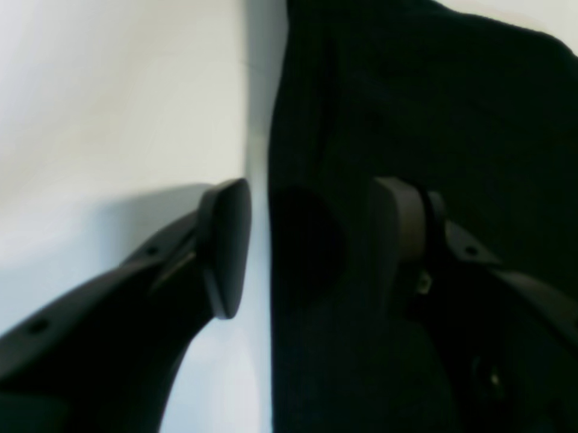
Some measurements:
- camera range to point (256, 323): 12.5 cm
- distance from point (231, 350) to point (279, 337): 1.8 cm
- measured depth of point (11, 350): 5.5 cm
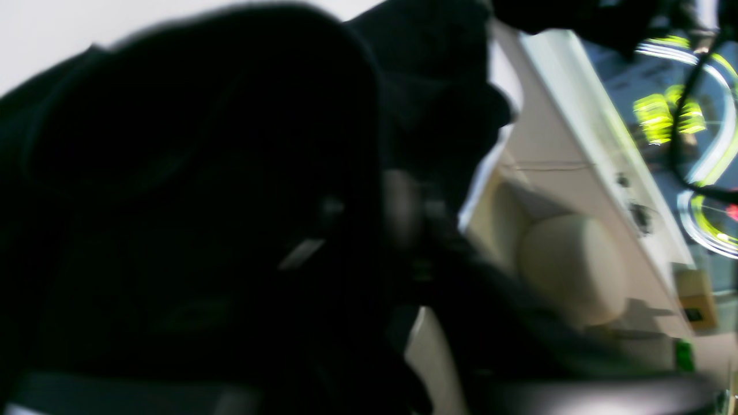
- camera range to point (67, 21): 13.9 cm
